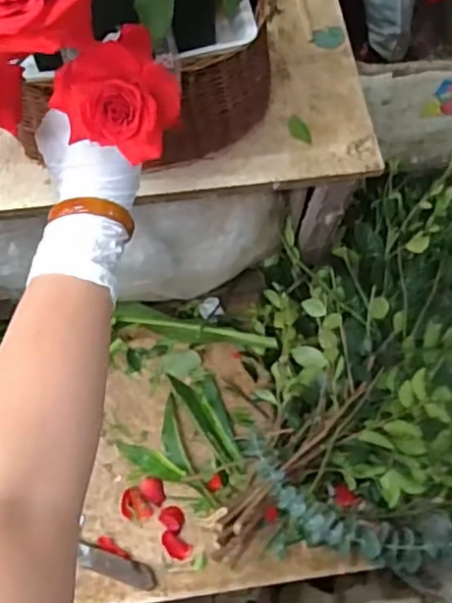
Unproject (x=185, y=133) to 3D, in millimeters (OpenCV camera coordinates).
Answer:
(-39, -161, 601)

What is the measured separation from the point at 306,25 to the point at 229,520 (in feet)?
1.980

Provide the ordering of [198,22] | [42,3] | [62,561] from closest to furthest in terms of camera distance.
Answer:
1. [42,3]
2. [62,561]
3. [198,22]

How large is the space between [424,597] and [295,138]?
1.011 meters

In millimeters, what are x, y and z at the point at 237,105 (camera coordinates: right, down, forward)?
(11, -190, 608)

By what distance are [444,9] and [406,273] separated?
0.543 metres

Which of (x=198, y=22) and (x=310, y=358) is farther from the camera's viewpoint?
(x=310, y=358)

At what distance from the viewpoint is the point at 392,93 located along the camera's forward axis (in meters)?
0.836

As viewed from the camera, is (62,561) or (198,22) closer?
(62,561)

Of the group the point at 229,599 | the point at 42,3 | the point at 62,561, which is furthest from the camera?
the point at 229,599

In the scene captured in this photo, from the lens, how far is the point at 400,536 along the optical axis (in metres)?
0.890

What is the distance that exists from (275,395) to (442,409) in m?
0.231

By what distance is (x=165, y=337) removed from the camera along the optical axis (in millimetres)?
1017

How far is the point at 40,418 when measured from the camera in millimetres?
353

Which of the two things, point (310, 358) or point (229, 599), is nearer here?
point (310, 358)

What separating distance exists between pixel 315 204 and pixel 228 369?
327 millimetres

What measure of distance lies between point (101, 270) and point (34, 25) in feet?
0.598

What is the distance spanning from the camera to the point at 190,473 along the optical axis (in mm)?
949

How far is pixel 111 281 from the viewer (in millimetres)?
431

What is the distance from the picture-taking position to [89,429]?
14.97 inches

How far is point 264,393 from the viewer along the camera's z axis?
0.967m

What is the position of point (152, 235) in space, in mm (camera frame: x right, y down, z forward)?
(-96, -87, 836)

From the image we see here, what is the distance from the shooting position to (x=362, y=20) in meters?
1.111
